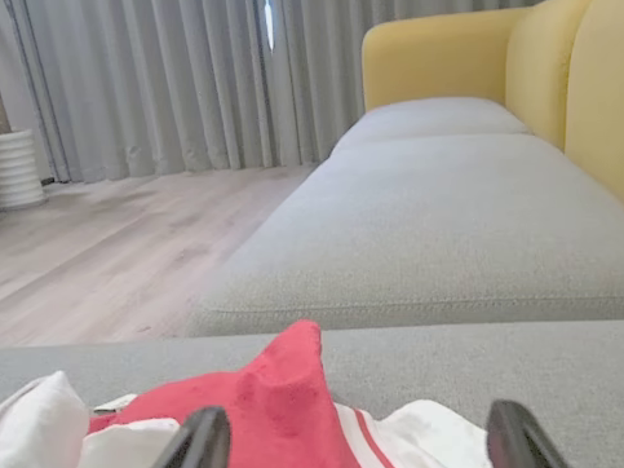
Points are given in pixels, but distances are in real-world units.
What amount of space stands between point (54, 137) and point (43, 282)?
2.28 m

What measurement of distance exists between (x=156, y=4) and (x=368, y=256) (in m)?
3.51

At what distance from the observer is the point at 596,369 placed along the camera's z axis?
1.198 ft

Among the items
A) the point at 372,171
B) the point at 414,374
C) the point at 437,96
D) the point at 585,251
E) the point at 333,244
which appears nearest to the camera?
the point at 414,374

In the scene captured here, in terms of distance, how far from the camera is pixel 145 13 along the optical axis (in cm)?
389.4

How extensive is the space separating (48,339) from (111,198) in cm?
193.9

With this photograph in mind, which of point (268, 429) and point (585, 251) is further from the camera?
point (585, 251)

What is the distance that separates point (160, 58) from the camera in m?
3.94

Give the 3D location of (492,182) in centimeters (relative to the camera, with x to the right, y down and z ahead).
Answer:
(27.3, -7.6, 98.4)

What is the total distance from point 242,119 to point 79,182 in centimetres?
110.2

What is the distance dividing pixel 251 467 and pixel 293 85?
3.72 metres

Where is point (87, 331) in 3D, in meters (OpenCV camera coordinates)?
(-0.564, 0.245, 1.615)

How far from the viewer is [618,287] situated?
24.05 inches

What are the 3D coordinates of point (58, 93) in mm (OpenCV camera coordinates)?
(-1481, -796, 4068)

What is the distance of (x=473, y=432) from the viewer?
0.29 m

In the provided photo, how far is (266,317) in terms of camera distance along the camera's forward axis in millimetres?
660

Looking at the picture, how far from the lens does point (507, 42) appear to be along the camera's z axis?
271.7 cm

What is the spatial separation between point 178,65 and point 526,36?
224.5 centimetres

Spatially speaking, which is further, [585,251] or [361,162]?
[361,162]

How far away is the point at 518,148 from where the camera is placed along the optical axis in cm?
133.3

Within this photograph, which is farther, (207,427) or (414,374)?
(414,374)

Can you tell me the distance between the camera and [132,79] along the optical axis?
398.8 centimetres

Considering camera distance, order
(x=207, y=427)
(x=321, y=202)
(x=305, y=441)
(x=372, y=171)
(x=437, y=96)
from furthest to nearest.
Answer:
(x=437, y=96)
(x=372, y=171)
(x=321, y=202)
(x=305, y=441)
(x=207, y=427)
